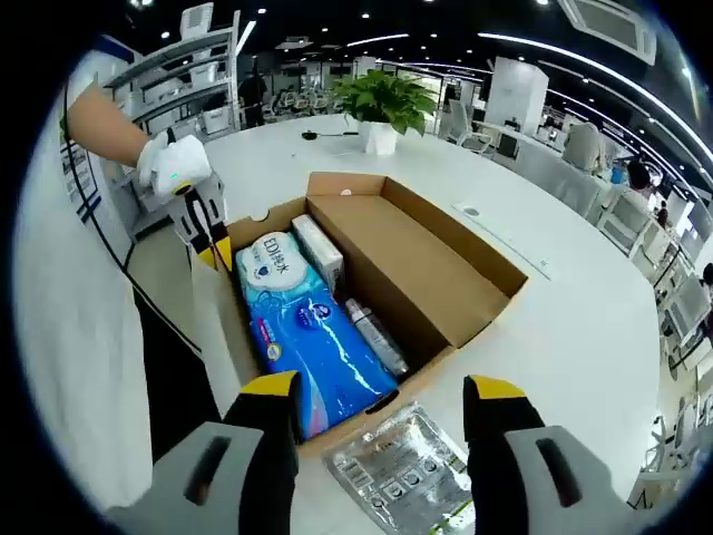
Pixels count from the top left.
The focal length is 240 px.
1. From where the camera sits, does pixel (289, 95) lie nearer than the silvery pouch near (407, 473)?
no
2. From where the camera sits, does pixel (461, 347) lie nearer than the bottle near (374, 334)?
yes
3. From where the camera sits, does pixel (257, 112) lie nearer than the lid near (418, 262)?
no
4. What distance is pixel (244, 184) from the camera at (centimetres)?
58.2 centimetres
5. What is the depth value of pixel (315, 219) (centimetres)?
33.3 centimetres
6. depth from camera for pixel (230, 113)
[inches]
62.6 inches
